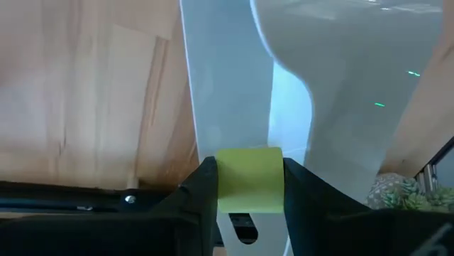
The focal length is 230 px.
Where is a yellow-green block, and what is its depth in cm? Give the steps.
Position in the image: (250, 166)
Endpoints: (249, 149), (250, 212)
Size in the image = sqrt((250 - 249)^2 + (212 - 149)^2) = 63 px
Physical size ≈ 2.7 cm
Depth = focal length * physical size / size in the image = 230 * 2.7 / 63 = 9.9 cm
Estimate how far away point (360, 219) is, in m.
0.049
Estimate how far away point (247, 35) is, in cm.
18.2
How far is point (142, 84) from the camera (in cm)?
19.2
